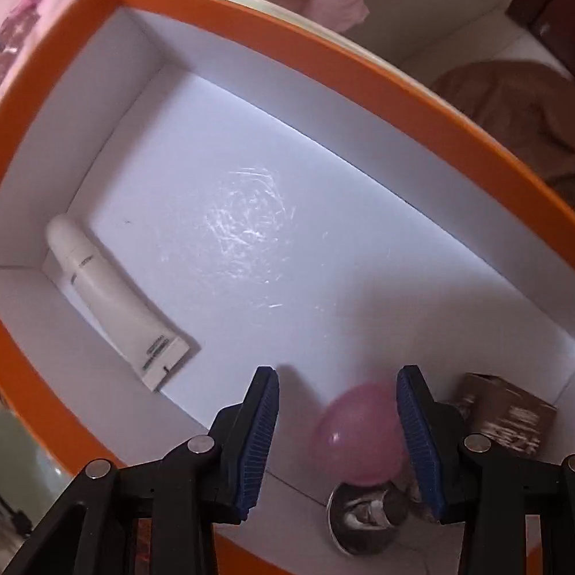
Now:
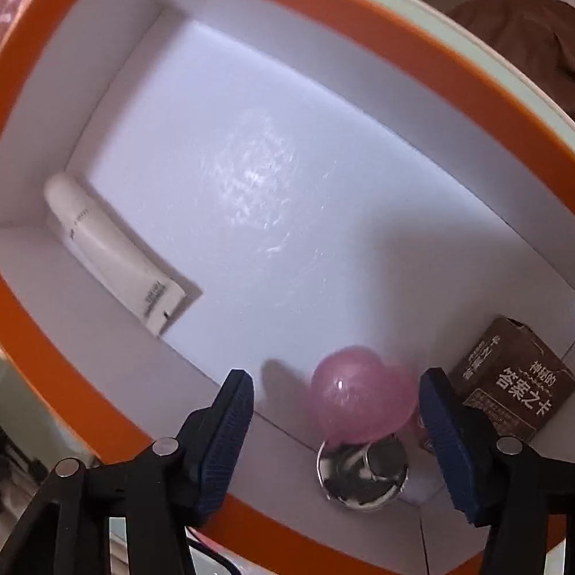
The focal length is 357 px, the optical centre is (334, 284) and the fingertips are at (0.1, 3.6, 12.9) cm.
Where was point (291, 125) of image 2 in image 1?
[292, 184]
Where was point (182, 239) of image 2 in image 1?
[183, 293]
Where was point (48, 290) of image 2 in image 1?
[49, 334]
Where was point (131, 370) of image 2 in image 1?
[130, 422]
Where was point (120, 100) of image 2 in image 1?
[123, 148]
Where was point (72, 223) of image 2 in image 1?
[74, 268]
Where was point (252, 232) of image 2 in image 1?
[253, 289]
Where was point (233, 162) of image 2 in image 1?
[235, 219]
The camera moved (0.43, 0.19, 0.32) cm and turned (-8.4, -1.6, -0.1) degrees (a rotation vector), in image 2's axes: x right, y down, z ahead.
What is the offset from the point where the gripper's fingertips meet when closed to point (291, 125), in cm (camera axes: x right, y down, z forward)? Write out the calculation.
In image 1: (292, 184)
Lens distortion: too large to triangulate
Depth ~ 14.6 cm
Right of the camera ~ -1.9 cm
Down from the camera ~ -7.0 cm
From the fingertips = (right, down, depth) - fingertips = (-1.9, -7.0, 14.6) - (0.1, 3.6, 12.9) = (-2.0, -10.6, 1.7) cm
Between the fingers? no
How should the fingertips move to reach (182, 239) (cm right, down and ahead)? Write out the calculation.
In image 1: (183, 293)
Lens distortion: small
Without the rotation = (183, 293) rotated by (8.4, 1.6, 0.1) degrees = (194, 240)
Parallax in x = 194 - 182 = 12 px
Pixels from centre = 194 - 334 = -140 px
Depth = (focal length * move right - pixels from centre * move ahead) / parallax = (357 * 0.43 - (-140) * 0.32) / 12 = (153.51 - (-44.8)) / 12 = 198.31 / 12 = 16.5 cm
Right of the camera ~ -7.6 cm
Down from the camera ~ -2.3 cm
From the fingertips = (right, down, depth) - fingertips = (-7.6, -2.3, 16.5) - (0.1, 3.6, 12.9) = (-7.7, -5.9, 3.6) cm
Between the fingers? no
